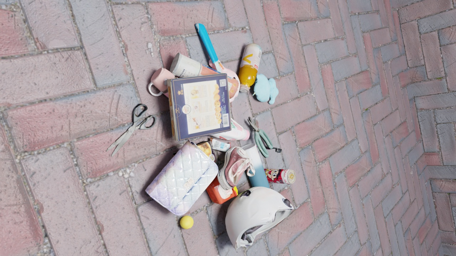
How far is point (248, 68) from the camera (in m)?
1.179
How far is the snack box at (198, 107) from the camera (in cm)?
97.3
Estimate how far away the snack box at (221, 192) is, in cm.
107.0
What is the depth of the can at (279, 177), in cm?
122.4
